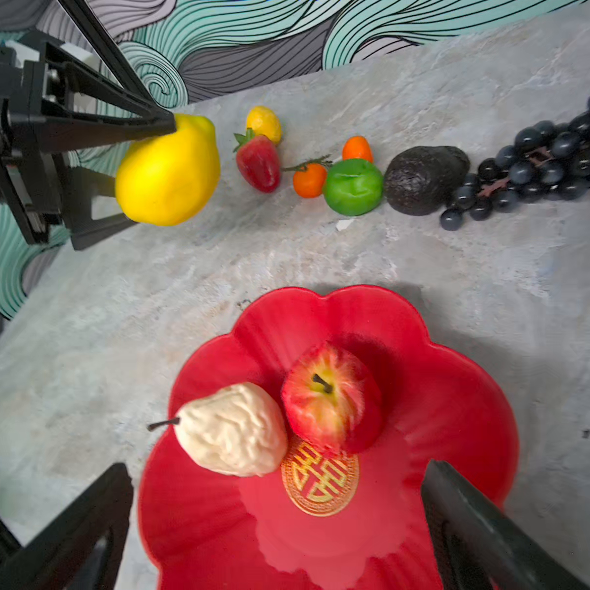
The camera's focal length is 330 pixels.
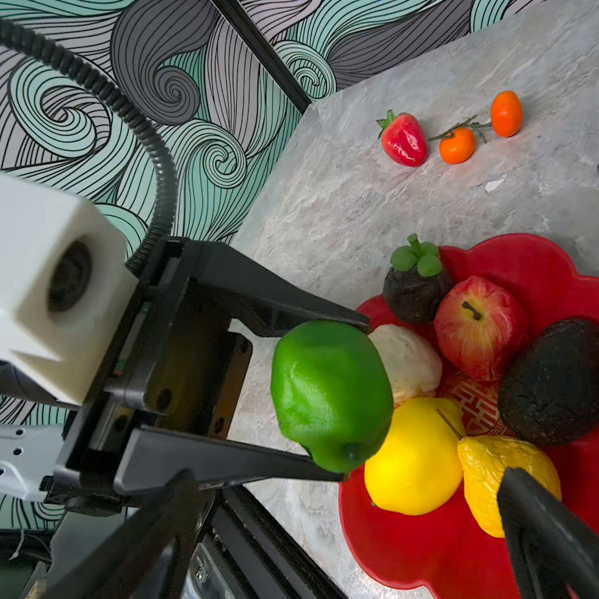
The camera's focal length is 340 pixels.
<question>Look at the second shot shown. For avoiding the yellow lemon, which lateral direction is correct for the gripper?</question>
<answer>left</answer>
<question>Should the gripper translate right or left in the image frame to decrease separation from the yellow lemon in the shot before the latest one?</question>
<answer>left</answer>
